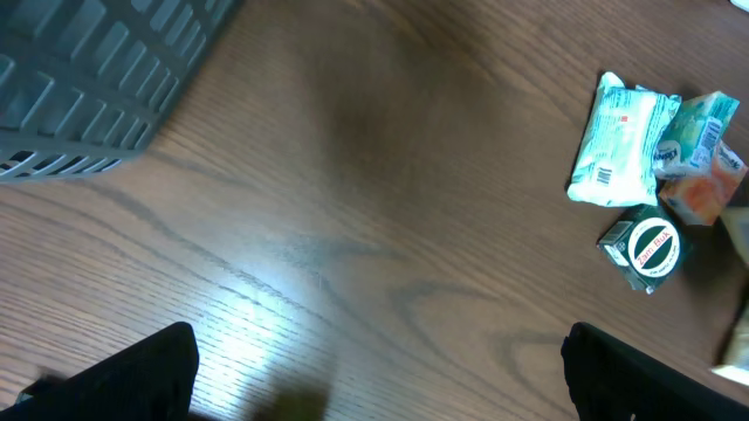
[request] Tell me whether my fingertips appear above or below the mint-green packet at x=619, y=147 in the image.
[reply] below
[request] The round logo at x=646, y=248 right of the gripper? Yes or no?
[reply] yes
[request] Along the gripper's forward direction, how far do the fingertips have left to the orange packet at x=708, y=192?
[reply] 26 cm
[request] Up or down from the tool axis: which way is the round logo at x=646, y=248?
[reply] down
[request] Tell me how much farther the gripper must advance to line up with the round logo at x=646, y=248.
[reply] 23 cm
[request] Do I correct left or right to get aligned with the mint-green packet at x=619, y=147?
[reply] right
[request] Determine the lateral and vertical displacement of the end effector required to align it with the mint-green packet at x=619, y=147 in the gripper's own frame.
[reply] 22 cm right; 3 cm down
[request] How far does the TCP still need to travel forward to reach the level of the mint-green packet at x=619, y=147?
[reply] 26 cm
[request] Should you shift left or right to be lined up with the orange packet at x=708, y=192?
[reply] right
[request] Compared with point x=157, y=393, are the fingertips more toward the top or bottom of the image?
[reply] top
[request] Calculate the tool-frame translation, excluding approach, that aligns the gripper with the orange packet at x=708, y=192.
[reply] 31 cm right; 7 cm down
